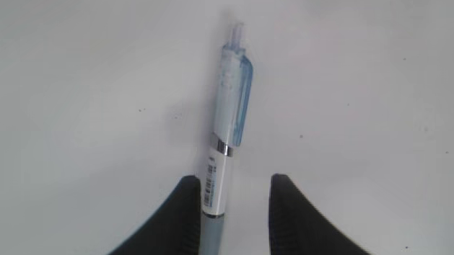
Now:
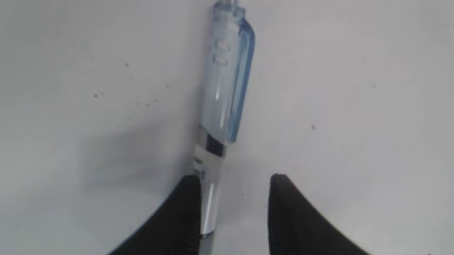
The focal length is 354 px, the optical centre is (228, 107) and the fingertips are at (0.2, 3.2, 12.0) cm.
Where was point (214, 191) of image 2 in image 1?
[224, 181]
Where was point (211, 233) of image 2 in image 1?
[222, 215]
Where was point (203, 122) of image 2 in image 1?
[215, 129]
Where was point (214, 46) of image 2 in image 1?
[222, 75]
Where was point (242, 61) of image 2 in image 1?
[244, 85]
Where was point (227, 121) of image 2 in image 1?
[232, 131]
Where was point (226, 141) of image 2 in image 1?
[232, 145]
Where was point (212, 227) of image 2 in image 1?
[223, 210]
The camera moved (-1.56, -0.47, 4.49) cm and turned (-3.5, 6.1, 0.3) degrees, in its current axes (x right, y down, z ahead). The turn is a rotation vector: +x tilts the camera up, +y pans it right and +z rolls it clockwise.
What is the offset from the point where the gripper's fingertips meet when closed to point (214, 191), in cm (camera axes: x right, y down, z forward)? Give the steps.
Match in image 1: (224, 181)
Lens distortion: small
Corrected for the turn = (224, 181) rotated by (3.5, -6.1, -0.3) degrees = (187, 159)
Shift in y = 159 - 191 = -32 px
Pixels from centre = 159 - 107 = 52 px
Depth = (focal length * move down - pixels from centre * move ahead) / shift = (354 * (-0.47) - 52 * 4.49) / (-32) = (-166.38 - 233.48) / (-32) = -399.86 / (-32) = 12.5 cm
Right of the camera = (x - centre x) * depth / focal length = (214 - 228) * 12.5 / 354 = -0.5 cm
Down from the camera = (y - centre y) * depth / focal length = (191 - 107) * 12.5 / 354 = 3.0 cm
Offset = (right, down, depth) - fingertips = (-0.5, 3.0, 12.5) - (0.2, 3.2, 12.0) = (-0.7, -0.2, 0.5) cm
If I closed now, would that point be between the fingertips? yes
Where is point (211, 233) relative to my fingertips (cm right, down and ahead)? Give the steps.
Match in image 1: (222, 215)
Lens distortion: small
Corrected for the turn = (222, 215) rotated by (3.5, -6.1, -0.3) degrees = (185, 193)
Shift in y = 193 - 233 = -40 px
Pixels from centre = 193 - 107 = 86 px
Depth = (focal length * move down - pixels from centre * move ahead) / shift = (354 * (-0.47) - 86 * 4.49) / (-40) = (-166.38 - 386.14) / (-40) = -552.52 / (-40) = 13.8 cm
Right of the camera = (x - centre x) * depth / focal length = (211 - 228) * 13.8 / 354 = -0.7 cm
Down from the camera = (y - centre y) * depth / focal length = (233 - 107) * 13.8 / 354 = 4.9 cm
Offset = (right, down, depth) - fingertips = (-0.7, 4.9, 13.8) - (0.2, 3.2, 12.0) = (-0.9, 1.7, 1.8) cm
If I closed now, would that point be between the fingertips? no
